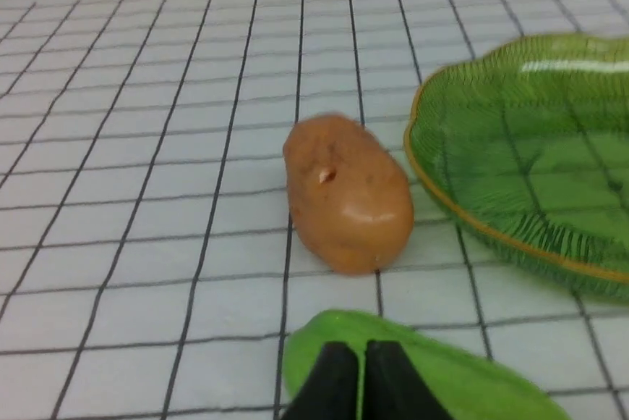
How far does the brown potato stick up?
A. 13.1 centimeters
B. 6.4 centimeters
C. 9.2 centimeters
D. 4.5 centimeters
B.
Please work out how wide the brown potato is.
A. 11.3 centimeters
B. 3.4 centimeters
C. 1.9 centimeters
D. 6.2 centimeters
D.
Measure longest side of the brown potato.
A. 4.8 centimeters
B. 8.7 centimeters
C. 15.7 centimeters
B.
